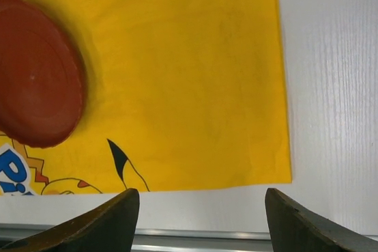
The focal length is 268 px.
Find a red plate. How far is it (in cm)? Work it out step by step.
Pixel: (31, 64)
Opposite edges: (38, 7), (38, 147)
Size in pixels = 147 - 7 = 140 px
True size ≈ 16.5 cm
Distance from the camera = focal length * true size / size in pixels = 268 * 16.5 / 140 = 31.6 cm
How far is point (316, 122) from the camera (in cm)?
26.6
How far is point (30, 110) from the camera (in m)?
0.345
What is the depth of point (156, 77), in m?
0.288
